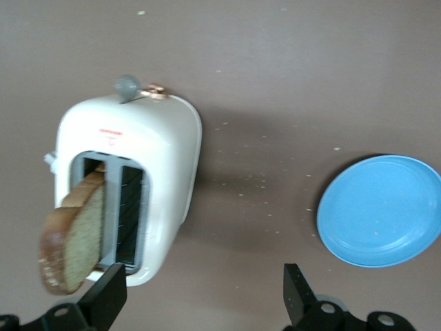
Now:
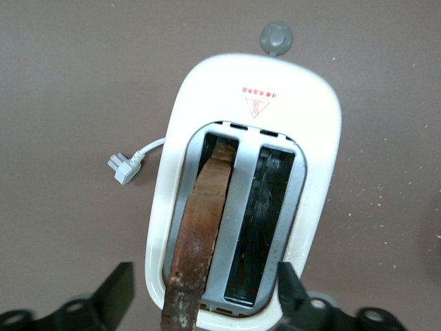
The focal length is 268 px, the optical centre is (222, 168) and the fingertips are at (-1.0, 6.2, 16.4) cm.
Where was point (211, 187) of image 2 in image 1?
[72, 201]
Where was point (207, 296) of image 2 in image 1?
[102, 263]
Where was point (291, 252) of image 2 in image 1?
[150, 234]
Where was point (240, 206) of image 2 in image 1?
[115, 204]
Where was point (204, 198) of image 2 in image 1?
[62, 211]
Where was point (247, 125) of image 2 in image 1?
[107, 153]
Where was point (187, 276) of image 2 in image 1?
[49, 258]
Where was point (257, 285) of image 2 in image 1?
[135, 254]
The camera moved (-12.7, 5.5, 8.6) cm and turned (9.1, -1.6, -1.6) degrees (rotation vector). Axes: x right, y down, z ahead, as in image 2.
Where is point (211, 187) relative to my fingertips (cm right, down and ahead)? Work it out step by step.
Match in image 1: (72, 201)
Lens distortion: small
With the camera's turn undone = (72, 201) rotated by (-9.1, 1.6, 1.6) degrees = (76, 240)
Disparity in x = 76 - 211 = -135 px
Pixels from centre = 76 - 222 = -146 px
Depth = (focal length * move right - pixels from centre * move ahead) / disparity = (268 * (-12.7) - (-146) * 8.6) / (-135) = (-3403.6 - (-1255.6)) / (-135) = -2148 / (-135) = 15.9 cm
Right of the camera = (x - centre x) * depth / focal length = (211 - 222) * 15.9 / 268 = -0.7 cm
Down from the camera = (y - centre y) * depth / focal length = (187 - 168) * 15.9 / 268 = 1.1 cm
From the fingertips = (right, down, depth) - fingertips = (-0.7, 1.1, 15.9) - (-1.0, 6.2, 16.4) = (0.3, -5.1, -0.5) cm
If I closed now, would that point be between the fingertips? no
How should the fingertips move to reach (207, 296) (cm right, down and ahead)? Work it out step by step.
Match in image 1: (102, 263)
Lens distortion: small
With the camera's turn undone = (102, 263) rotated by (-9.1, 1.6, 1.6) degrees = (99, 309)
Disparity in x = 99 - 207 = -108 px
Pixels from centre = 99 - 222 = -123 px
Depth = (focal length * move right - pixels from centre * move ahead) / disparity = (268 * (-12.7) - (-123) * 8.6) / (-108) = (-3403.6 - (-1057.8)) / (-108) = -2345.8 / (-108) = 21.7 cm
Right of the camera = (x - centre x) * depth / focal length = (207 - 222) * 21.7 / 268 = -1.2 cm
Down from the camera = (y - centre y) * depth / focal length = (296 - 168) * 21.7 / 268 = 10.4 cm
From the fingertips = (right, down, depth) - fingertips = (-1.2, 10.4, 21.7) - (-1.0, 6.2, 16.4) = (-0.2, 4.2, 5.3) cm
If I closed now, would that point be between the fingertips? no
